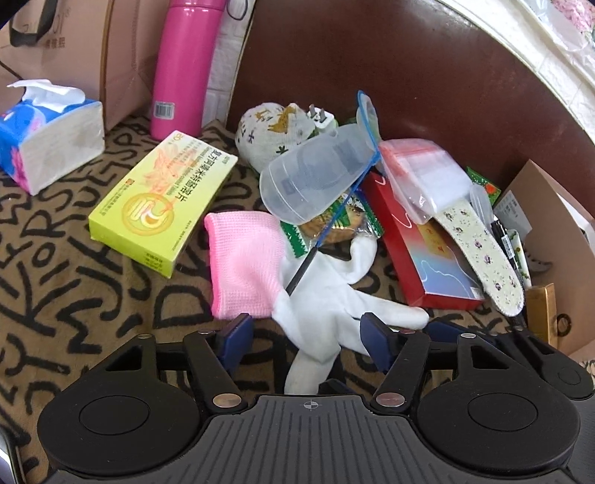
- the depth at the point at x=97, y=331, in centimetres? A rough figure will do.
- 12 cm
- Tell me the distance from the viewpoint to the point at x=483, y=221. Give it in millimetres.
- 254 mm
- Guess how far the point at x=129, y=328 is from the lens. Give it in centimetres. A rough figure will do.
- 13 cm
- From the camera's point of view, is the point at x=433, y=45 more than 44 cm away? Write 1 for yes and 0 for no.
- 0
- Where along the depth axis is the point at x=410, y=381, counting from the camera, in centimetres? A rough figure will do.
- 7 cm
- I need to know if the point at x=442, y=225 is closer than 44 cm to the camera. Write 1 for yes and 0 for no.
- 1
